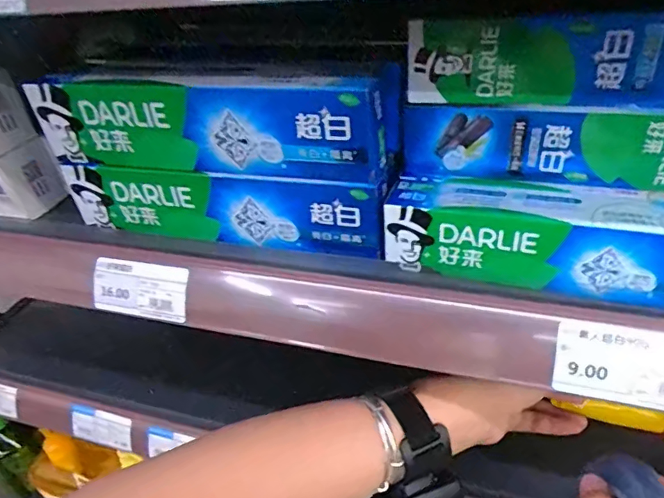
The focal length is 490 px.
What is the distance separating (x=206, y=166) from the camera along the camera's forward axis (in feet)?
1.053

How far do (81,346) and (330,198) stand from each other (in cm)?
45.6

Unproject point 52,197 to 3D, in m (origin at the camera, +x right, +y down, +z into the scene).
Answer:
(-0.246, -0.046, 0.432)

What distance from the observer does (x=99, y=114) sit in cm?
33.2

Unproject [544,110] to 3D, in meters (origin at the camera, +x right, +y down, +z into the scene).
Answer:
(0.115, -0.075, 0.266)

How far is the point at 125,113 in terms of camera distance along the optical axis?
12.56 inches

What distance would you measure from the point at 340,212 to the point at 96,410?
40.8 centimetres

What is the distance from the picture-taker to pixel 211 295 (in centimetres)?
34.5

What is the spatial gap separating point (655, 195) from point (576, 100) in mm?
68

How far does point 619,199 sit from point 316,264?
0.182 meters

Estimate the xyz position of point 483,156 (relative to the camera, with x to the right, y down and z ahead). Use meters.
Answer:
(0.090, -0.055, 0.292)

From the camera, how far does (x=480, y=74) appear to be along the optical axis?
0.269 meters

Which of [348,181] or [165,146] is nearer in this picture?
[348,181]

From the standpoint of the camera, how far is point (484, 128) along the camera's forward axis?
0.281 m

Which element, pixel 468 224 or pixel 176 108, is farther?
pixel 176 108

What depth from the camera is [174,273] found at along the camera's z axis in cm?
34.5

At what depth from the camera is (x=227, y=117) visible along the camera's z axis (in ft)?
0.955

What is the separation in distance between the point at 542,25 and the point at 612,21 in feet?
0.104

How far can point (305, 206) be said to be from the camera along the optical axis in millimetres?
309

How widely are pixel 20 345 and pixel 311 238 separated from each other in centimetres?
49.8
